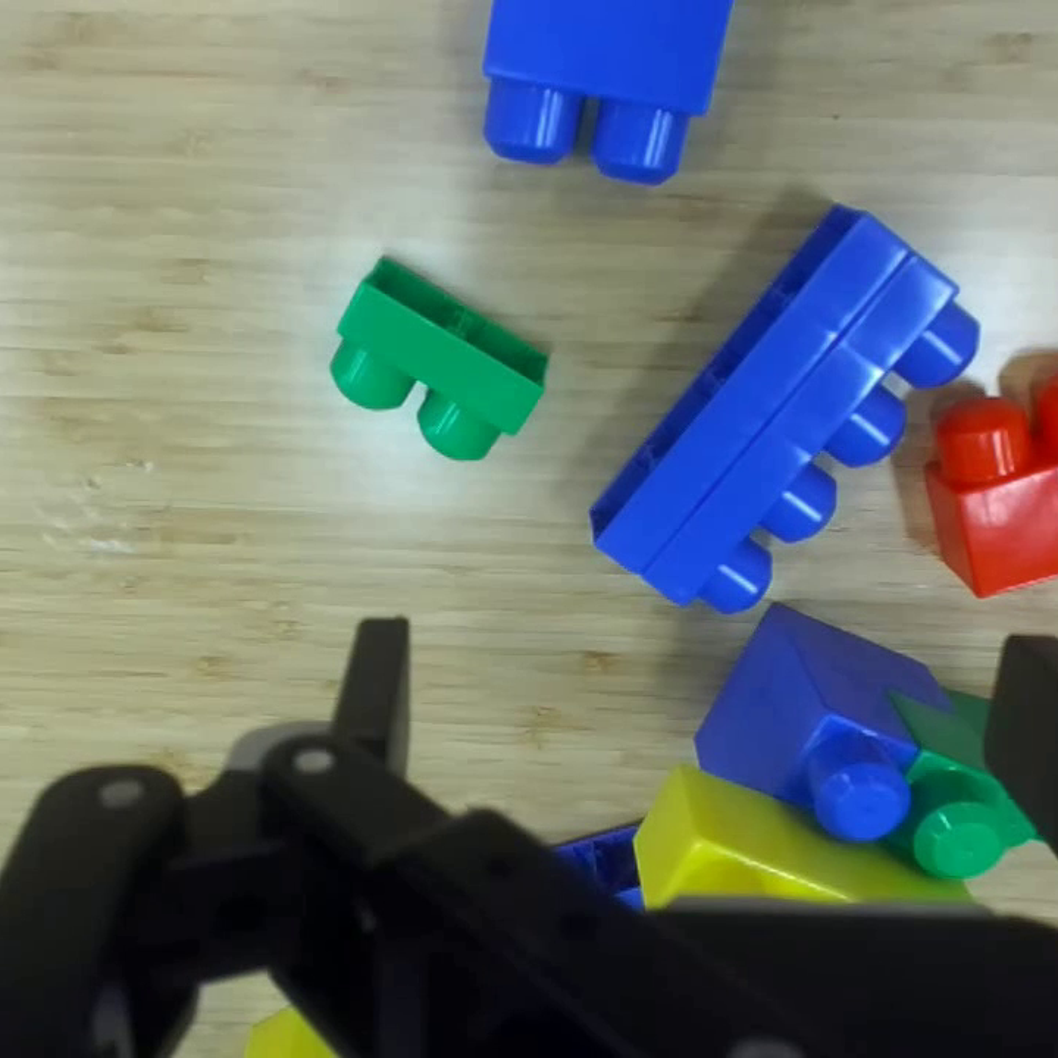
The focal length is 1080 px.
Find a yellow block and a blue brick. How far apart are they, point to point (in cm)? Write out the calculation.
Yellow block: at (726, 842), depth ≈ 28.7 cm
Blue brick: at (628, 53), depth ≈ 29.0 cm
Gap across the image ≈ 21.3 cm
Depth gap = 29.0 − 28.7 = 0.3 cm
Distance = √(gap across the image² + depth gap²) = √(21.3² + 0.3²) = 21.3 cm
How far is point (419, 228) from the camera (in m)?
0.339
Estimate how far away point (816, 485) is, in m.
0.333
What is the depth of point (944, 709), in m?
0.354
